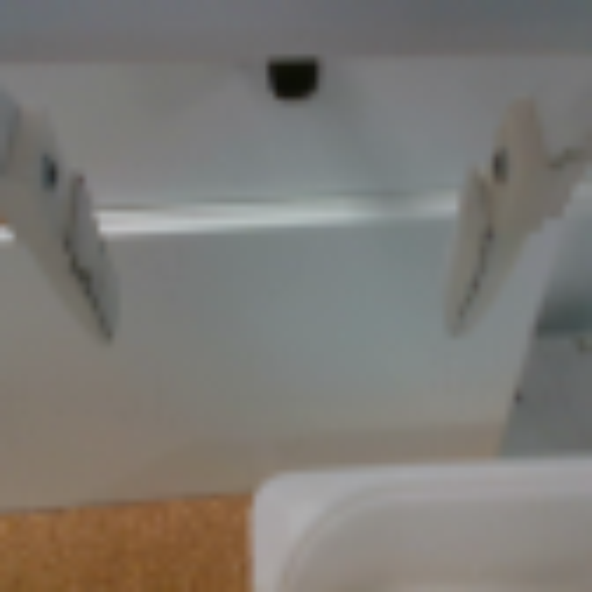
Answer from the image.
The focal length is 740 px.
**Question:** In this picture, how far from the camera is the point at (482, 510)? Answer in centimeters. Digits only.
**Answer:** 44.2

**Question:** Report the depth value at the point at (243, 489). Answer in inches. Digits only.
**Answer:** 21.4

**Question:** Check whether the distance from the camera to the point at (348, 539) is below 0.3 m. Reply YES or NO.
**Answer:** NO

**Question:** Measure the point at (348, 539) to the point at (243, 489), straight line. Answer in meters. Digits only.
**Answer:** 0.124

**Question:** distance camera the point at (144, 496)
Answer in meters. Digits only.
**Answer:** 0.543

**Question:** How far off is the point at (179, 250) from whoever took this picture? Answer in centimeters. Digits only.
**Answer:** 37.7

